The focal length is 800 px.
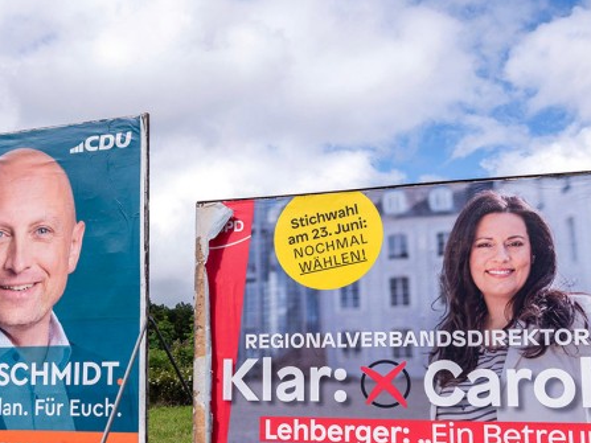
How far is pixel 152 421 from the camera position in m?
18.3

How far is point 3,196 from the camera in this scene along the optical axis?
7.79 m

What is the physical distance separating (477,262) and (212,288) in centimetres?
226

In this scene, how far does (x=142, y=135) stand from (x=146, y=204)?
2.07 ft

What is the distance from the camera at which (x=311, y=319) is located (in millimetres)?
6470

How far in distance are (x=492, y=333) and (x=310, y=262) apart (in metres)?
1.55

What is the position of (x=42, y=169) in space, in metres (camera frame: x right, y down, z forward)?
(-2.42, -0.50, 7.65)

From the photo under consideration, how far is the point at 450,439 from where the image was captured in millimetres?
5966

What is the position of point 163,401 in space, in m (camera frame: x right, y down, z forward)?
(-3.87, 5.26, 23.64)

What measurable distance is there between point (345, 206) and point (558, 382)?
2094 mm

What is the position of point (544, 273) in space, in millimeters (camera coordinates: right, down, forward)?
(1839, 380, 5878)

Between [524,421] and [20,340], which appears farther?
[20,340]

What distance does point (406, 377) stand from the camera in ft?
20.1

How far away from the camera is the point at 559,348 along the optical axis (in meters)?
5.79

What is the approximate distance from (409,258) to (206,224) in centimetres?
182

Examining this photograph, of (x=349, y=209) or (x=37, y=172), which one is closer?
(x=349, y=209)

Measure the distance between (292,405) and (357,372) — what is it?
61 cm

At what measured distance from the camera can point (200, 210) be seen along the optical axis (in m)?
7.01

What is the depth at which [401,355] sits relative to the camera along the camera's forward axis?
6.18m

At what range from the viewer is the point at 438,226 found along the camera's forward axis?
622 cm

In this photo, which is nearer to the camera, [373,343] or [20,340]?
[373,343]
